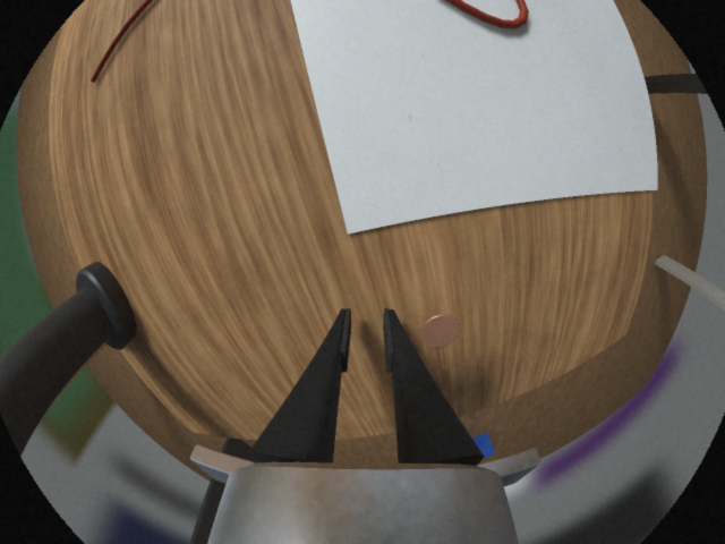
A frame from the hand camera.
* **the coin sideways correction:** 4.6 cm right
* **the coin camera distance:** 14.5 cm
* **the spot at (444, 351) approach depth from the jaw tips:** 1.5 cm
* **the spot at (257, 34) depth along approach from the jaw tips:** 1.4 cm
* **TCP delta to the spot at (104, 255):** 23.4 cm left, 3.6 cm up, 1.1 cm forward
